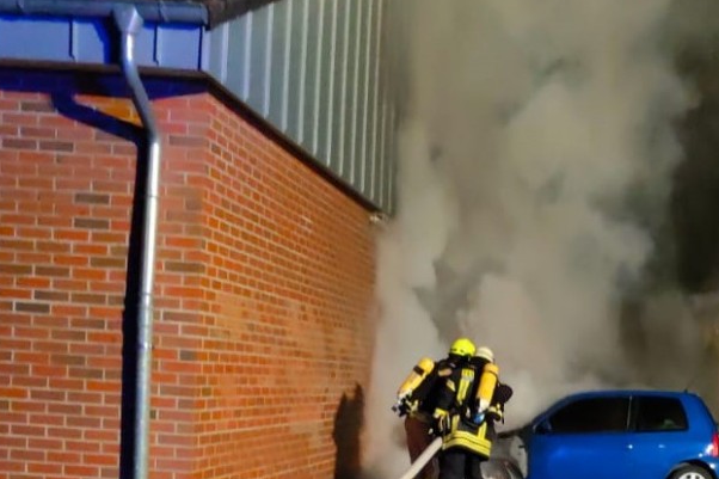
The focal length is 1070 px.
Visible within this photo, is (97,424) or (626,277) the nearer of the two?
(97,424)

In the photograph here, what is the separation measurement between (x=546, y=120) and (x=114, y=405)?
39.4ft

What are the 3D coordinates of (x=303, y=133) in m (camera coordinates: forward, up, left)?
(8.99, 0.89, 0.47)

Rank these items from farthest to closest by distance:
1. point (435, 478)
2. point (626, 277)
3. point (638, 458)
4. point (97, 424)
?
point (626, 277) → point (638, 458) → point (435, 478) → point (97, 424)

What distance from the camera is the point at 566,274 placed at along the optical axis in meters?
18.2

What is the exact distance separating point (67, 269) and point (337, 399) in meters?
4.64

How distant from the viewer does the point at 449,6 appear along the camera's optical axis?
16098 millimetres

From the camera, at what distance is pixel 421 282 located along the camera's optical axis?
14.7 m

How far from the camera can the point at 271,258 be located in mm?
8650

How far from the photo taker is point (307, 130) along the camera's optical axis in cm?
912

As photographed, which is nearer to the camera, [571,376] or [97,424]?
[97,424]

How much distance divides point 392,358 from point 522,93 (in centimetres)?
597

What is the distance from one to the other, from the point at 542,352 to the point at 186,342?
36.7 feet

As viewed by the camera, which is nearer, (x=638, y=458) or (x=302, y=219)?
(x=302, y=219)

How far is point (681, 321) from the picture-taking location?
113 feet

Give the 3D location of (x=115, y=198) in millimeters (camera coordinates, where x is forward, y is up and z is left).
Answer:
(7089, 268, 1611)

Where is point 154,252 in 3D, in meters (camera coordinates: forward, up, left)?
(7.00, -0.09, 1.34)

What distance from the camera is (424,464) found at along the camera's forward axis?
382 inches

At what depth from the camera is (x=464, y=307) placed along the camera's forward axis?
16.5 metres

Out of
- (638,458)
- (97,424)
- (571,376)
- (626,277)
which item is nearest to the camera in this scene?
(97,424)

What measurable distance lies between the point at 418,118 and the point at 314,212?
5954 mm

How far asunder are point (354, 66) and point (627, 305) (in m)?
16.2

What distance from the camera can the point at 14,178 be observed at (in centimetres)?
710
